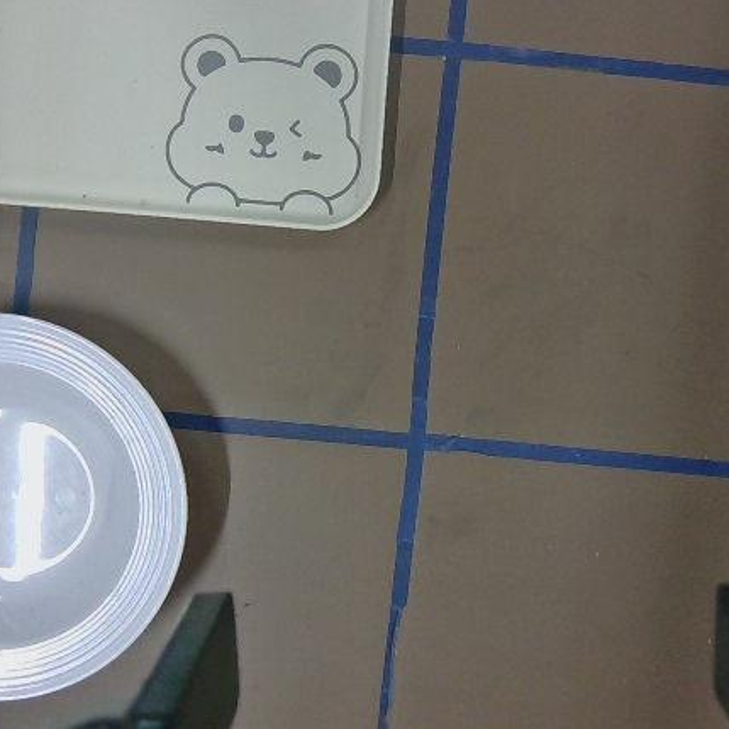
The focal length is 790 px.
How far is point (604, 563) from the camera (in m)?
0.493
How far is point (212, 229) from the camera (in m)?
0.478
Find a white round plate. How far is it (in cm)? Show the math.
Pixel: (26, 490)
Opposite edges: (26, 319), (26, 695)
Size in pixels = 695 - 319 = 376 px
Real size ≈ 22.0 cm
Distance = focal length × real size / size in pixels = 790 × 22.0 / 376 = 46.2 cm
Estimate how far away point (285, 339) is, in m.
0.482
